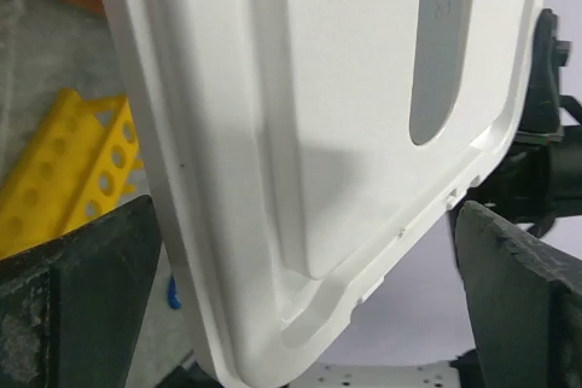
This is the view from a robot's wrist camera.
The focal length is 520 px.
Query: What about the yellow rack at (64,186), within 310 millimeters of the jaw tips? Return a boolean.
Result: False
